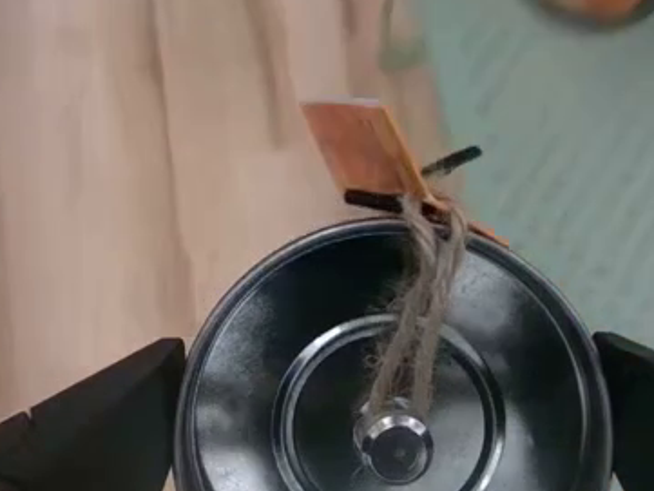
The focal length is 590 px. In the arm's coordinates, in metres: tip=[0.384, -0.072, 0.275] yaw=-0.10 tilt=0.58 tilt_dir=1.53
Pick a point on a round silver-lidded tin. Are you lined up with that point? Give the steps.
Round silver-lidded tin: pixel (390, 406)
Spot straight below the gripper: (387, 362)
Gap right in the picture ≈ 0.000 m
Gap up in the picture ≈ -0.007 m
Picture right, in the arm's axes = (cos(yaw), sin(yaw)) = (cos(-0.10), sin(-0.10)) = (0.995, -0.100)
Picture up, in the arm's axes = (-sin(yaw), cos(yaw)) = (0.100, 0.995)
Move = gap right · picture right + gap up · picture up = 0.000 · (0.995, -0.100) + (-0.007) · (0.100, 0.995) = (-0.001, -0.007) m
Goal = tip + move = (0.384, -0.072) + (-0.001, -0.007) = (0.383, -0.079) m
Length of the move = √((-0.001)² + (-0.007)²) = 0.007 m
Lined up (within 0.02 m)? 0.007 < 0.02, so yes
